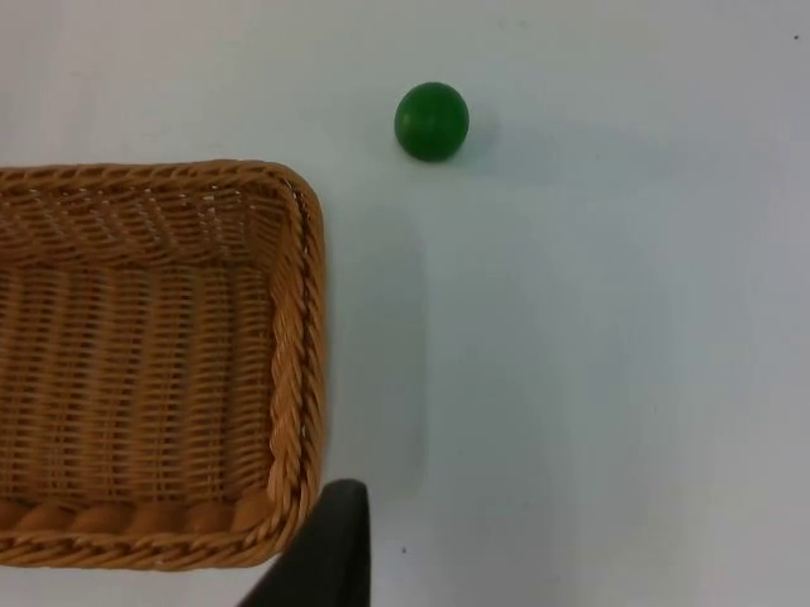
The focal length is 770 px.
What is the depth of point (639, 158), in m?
0.46
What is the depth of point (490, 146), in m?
0.47
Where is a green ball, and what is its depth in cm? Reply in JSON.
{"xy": [432, 120], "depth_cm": 43.1}
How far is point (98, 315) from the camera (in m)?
0.41
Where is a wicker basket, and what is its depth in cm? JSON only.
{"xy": [161, 285], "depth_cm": 41.8}
